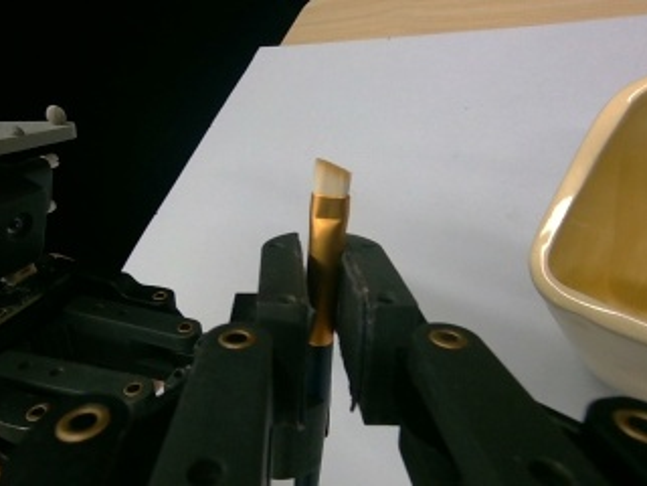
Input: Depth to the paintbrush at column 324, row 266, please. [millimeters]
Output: 98 millimeters
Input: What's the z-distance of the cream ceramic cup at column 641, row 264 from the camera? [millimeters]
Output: 218 millimeters
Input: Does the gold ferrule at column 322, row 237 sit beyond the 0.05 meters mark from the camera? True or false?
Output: true
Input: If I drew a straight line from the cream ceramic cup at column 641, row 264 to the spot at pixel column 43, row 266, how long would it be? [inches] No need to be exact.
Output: 10 inches
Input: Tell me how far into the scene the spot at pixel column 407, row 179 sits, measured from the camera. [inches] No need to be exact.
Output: 13 inches
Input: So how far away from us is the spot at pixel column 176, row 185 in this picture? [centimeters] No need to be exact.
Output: 51 centimeters
